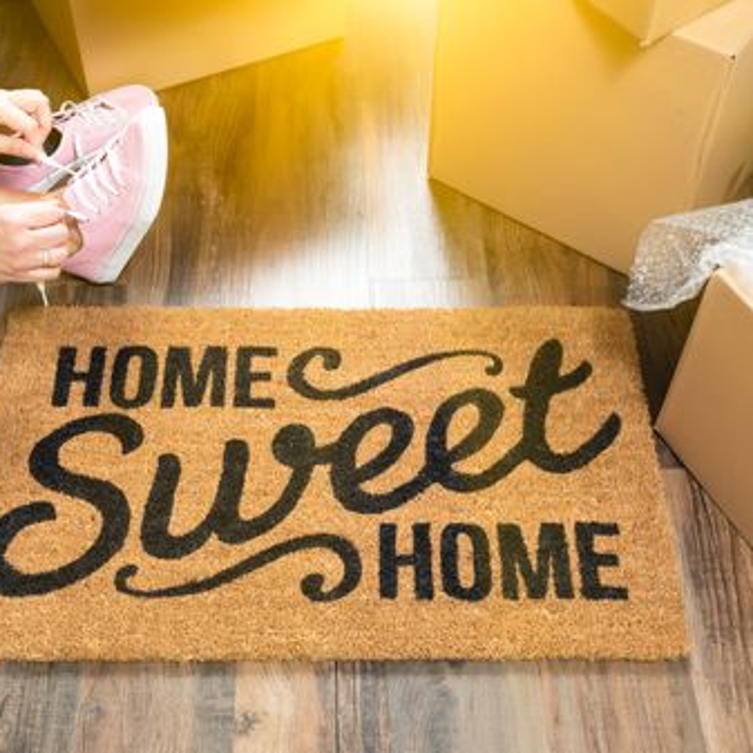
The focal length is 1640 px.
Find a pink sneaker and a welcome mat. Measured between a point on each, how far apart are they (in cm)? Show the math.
Pink sneaker: at (119, 197), depth ≈ 186.9 cm
Welcome mat: at (318, 490), depth ≈ 174.0 cm
Difference across the image ≈ 39.9 cm
Depth difference = 186.9 - 174.0 = 12.9 cm
Distance = √(difference across the image² + depth difference²) = √(39.9² + 12.9²) = 41.9 cm
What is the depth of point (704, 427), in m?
1.714
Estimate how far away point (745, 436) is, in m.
1.660
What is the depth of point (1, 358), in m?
1.852
